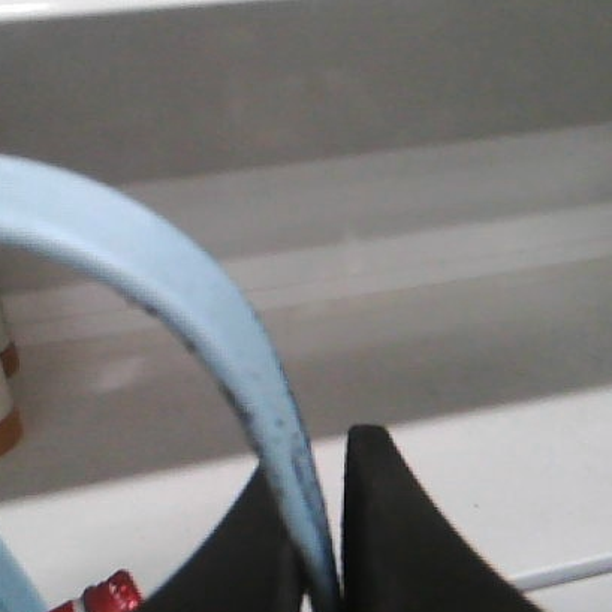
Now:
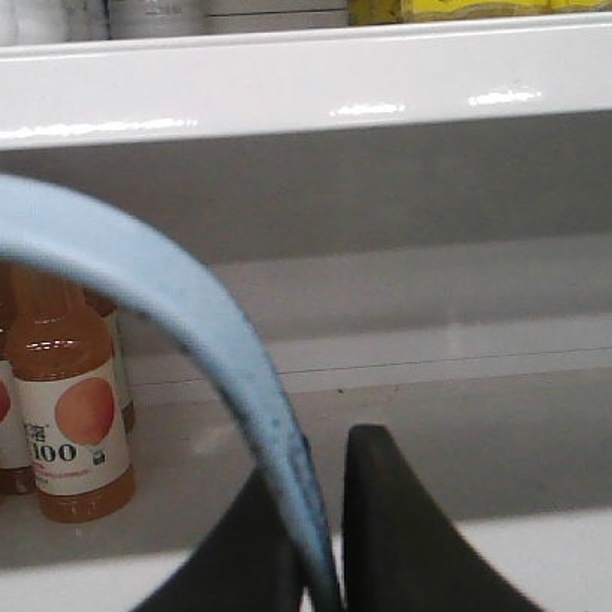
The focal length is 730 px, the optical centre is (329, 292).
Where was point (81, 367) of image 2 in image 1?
out of view
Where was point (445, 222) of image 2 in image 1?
[330, 136]
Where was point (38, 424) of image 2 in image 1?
out of view
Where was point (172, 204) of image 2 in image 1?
[36, 126]
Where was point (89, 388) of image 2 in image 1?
out of view
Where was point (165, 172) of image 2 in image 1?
[24, 91]
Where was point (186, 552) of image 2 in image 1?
[81, 489]
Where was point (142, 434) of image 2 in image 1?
[26, 374]
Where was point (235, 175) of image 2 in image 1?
[104, 93]
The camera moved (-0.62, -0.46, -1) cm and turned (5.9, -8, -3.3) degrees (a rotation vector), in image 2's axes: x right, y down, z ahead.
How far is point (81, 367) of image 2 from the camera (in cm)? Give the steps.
Match in image 1: out of view, so can't triangulate
Estimated depth: about 46.0 cm
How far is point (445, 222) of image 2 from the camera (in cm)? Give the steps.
Match in image 1: (330, 136)
Lens distortion: small
With the camera's turn undone = (330, 136) rotated by (-5.9, 8, 3.3) degrees = (439, 215)
Parallax in y = 215 - 222 = -7 px, too small to triangulate
Estimated depth: about 62.0 cm
